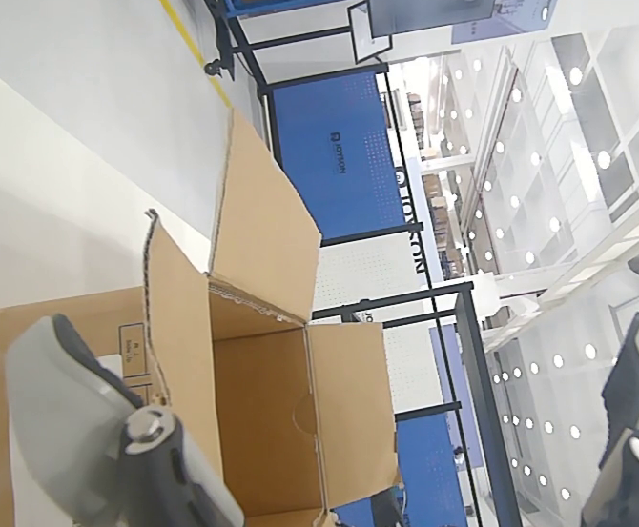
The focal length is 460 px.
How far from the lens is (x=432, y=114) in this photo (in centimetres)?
546.3

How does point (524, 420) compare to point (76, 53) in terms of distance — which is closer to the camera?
point (76, 53)

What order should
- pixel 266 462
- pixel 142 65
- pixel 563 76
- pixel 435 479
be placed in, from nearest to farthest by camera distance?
pixel 266 462 < pixel 142 65 < pixel 435 479 < pixel 563 76

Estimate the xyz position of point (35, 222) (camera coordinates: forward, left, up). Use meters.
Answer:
(0.410, 0.226, 0.032)

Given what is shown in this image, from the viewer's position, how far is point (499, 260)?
222.55 inches

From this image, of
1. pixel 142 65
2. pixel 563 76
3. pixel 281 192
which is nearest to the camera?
pixel 281 192

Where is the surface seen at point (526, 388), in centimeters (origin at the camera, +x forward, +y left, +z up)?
(577.9, -280.8, -170.4)

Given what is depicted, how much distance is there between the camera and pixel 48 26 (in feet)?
5.166

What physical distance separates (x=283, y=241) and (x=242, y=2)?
327.8 cm

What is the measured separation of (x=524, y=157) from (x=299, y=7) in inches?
142.38

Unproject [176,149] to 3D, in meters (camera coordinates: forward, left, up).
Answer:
(2.366, 0.667, 0.540)

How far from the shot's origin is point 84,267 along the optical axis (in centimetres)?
45.6

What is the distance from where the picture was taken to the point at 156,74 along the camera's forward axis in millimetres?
2280

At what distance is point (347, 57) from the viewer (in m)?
3.748

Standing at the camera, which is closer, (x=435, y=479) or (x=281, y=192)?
(x=281, y=192)

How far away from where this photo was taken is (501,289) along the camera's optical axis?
561.6cm

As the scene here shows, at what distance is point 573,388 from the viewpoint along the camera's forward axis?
536.9 cm

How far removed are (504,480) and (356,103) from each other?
326.2cm

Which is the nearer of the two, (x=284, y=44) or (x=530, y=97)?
(x=284, y=44)

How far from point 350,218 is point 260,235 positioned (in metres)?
3.183

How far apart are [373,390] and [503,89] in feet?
18.230

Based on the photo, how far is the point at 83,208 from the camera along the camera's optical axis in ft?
1.554

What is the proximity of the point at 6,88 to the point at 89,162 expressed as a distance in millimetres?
100
